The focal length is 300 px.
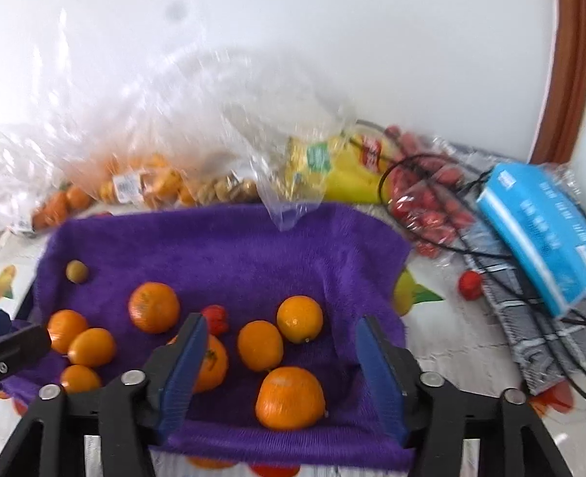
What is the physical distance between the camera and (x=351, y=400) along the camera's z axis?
160mm

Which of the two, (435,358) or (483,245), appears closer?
(435,358)

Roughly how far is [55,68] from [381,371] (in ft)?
1.090

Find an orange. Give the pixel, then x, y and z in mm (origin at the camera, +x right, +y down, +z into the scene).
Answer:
(289, 397), at (-1, 89, 152)

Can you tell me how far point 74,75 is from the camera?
0.640 ft

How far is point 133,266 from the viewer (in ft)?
0.908

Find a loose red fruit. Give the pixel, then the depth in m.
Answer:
[469, 284], 0.227 m

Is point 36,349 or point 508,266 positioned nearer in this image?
point 36,349

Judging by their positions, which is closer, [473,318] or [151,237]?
[473,318]

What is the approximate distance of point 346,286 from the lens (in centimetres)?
22.4

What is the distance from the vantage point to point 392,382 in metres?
0.073

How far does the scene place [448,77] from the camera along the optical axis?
1.123ft

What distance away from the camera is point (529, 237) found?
215 mm

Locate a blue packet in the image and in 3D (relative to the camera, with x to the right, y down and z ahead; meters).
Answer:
[540, 228], at (0.221, -0.010, 0.201)

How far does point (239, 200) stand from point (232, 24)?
234 mm

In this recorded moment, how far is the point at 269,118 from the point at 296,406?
234 mm

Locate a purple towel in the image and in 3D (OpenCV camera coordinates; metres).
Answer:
[228,248], at (-0.063, 0.009, 0.288)

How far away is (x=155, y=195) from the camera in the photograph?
1.084ft

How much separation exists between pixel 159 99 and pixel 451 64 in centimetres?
37.9

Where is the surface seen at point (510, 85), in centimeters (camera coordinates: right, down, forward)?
(34.2, -23.9, 33.1)

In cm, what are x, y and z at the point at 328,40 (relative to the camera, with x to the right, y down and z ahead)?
(4.7, -25.4, 32.4)
